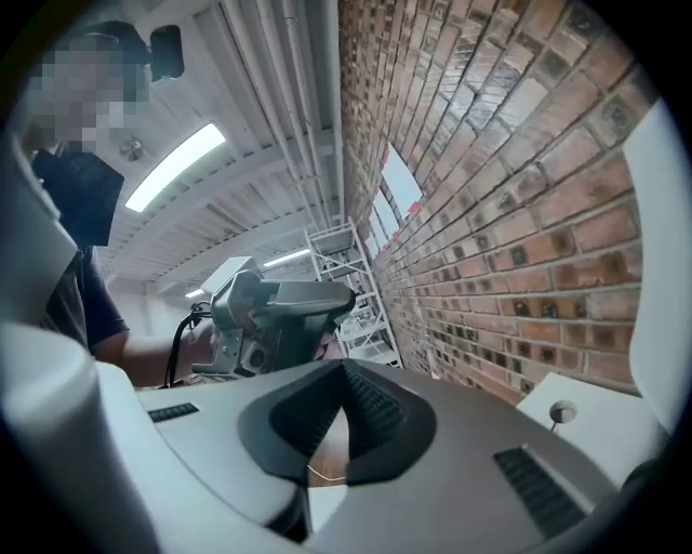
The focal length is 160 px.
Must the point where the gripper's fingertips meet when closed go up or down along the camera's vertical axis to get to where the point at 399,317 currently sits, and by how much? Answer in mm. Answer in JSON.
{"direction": "down", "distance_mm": 308}

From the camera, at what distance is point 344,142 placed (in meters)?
1.146

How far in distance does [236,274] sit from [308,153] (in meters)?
1.825

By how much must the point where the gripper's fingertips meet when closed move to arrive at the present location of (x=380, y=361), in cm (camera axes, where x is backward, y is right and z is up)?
(-166.1, 42.9, -96.6)

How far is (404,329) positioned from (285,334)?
4.274 ft

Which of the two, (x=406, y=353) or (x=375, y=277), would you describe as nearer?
(x=406, y=353)

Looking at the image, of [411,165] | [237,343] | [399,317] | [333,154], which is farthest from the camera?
[333,154]

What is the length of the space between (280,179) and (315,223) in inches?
41.31

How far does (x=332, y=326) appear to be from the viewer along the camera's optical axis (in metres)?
0.171

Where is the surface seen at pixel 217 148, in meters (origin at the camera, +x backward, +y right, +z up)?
(-1.223, -1.376, 1.383)

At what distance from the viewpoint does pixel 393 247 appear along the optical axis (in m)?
1.014

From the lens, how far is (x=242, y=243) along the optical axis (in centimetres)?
299.7

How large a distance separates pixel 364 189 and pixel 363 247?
0.815 metres

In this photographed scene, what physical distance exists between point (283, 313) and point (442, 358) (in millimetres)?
912

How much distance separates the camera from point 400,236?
0.848 meters

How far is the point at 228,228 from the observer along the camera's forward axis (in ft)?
8.715

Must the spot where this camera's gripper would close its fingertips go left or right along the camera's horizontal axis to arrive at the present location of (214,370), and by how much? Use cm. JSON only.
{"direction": "left", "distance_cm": 11.0}

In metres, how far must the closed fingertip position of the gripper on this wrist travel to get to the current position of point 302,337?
0.068

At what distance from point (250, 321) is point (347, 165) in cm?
158.7

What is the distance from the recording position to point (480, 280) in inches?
15.45

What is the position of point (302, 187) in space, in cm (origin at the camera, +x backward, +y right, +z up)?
(-191.7, -54.5, 113.9)

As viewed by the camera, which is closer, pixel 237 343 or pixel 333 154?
pixel 237 343

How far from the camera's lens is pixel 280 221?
3.048 meters

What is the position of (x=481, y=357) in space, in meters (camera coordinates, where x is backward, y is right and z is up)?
(-0.433, 0.481, -0.287)

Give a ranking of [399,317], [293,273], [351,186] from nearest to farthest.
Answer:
[399,317]
[351,186]
[293,273]

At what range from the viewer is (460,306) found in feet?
1.701
